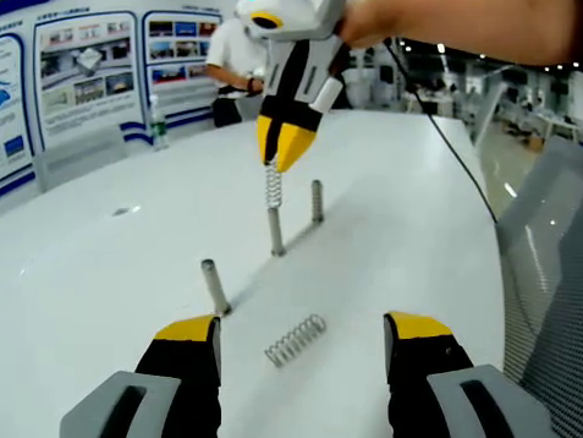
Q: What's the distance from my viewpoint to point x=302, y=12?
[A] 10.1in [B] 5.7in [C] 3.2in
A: B
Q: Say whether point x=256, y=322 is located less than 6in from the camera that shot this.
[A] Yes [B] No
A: B
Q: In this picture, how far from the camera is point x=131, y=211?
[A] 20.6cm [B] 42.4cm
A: B
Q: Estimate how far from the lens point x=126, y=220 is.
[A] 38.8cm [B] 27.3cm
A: A
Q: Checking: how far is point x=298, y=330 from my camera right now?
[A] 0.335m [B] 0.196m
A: B
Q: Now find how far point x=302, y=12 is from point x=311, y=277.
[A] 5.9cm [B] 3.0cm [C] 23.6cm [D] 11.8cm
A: C
